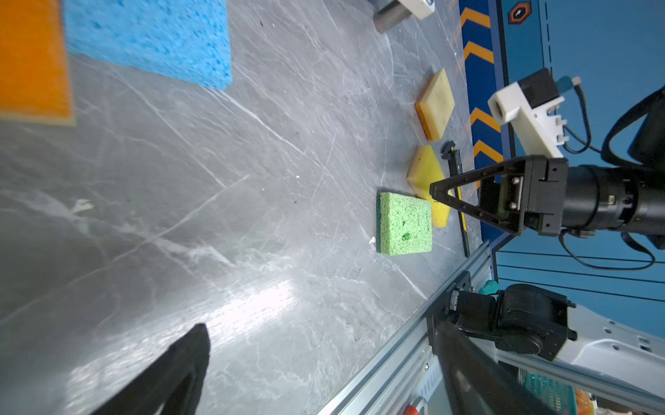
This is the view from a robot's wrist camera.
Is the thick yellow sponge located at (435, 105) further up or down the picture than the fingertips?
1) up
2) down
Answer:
1
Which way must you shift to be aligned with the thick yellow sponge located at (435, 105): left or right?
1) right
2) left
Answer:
1
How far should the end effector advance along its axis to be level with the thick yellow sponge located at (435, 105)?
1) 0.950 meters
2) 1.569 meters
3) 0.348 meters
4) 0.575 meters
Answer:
3
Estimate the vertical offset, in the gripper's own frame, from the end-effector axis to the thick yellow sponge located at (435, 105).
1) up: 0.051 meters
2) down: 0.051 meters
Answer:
1
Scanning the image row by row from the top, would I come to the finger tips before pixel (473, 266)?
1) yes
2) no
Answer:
2
